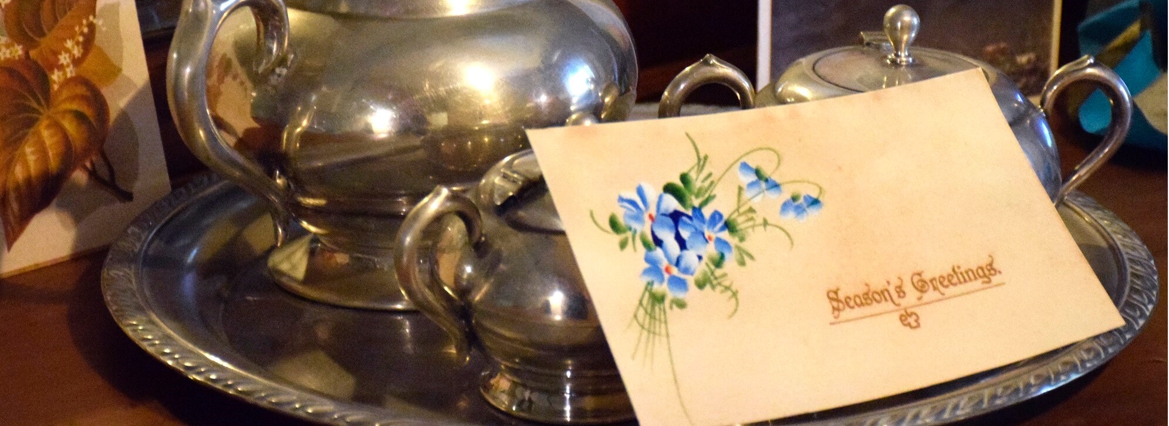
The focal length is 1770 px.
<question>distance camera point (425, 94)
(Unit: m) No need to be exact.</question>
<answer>about 0.60 meters</answer>
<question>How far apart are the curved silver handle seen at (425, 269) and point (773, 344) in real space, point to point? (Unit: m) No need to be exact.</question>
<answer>about 0.11 meters</answer>
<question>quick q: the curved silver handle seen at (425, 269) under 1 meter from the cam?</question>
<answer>yep</answer>
